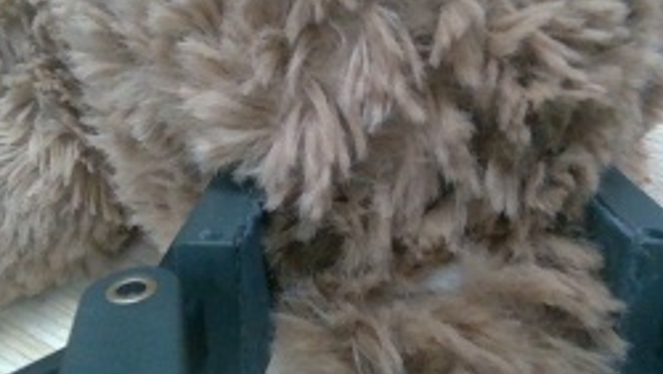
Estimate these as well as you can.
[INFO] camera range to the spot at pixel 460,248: 0.08 m
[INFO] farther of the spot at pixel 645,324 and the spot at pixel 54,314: the spot at pixel 54,314
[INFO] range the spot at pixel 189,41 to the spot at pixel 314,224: 0.03 m
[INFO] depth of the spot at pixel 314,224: 0.08 m
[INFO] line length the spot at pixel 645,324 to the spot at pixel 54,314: 0.14 m
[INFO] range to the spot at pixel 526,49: 0.07 m
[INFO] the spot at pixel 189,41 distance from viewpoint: 0.08 m
